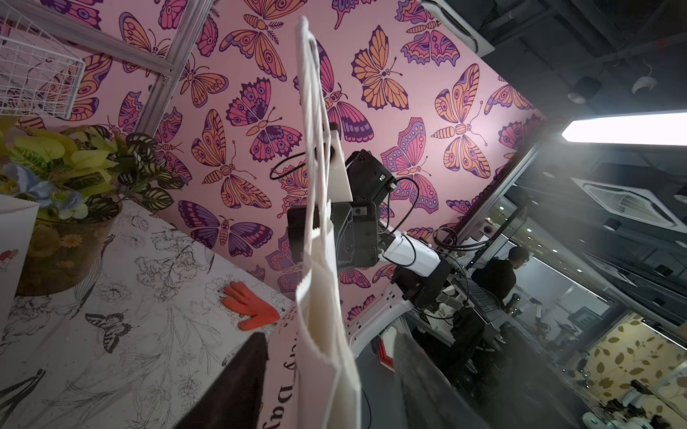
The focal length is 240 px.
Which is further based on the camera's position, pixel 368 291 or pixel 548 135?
pixel 368 291

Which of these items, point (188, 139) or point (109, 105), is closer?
point (109, 105)

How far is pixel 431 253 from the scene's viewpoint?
0.494 metres

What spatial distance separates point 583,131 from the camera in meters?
0.579

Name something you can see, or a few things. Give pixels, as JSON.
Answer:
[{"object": "bag", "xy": [322, 297]}]

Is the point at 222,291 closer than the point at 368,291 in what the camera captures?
Yes

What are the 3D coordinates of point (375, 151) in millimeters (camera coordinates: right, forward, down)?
(131, 742, -168)

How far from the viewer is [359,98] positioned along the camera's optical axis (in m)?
0.704

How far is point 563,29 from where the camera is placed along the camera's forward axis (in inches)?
74.15

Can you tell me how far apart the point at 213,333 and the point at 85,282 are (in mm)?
272

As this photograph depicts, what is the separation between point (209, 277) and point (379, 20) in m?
0.819

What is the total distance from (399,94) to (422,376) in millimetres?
743

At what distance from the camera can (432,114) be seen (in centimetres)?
71.3

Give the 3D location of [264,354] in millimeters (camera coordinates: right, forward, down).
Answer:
(-25, 89, 50)

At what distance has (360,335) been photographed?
0.564 metres

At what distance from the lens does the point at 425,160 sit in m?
0.747

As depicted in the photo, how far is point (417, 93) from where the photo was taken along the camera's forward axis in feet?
2.293

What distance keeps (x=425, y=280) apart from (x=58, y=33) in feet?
2.634
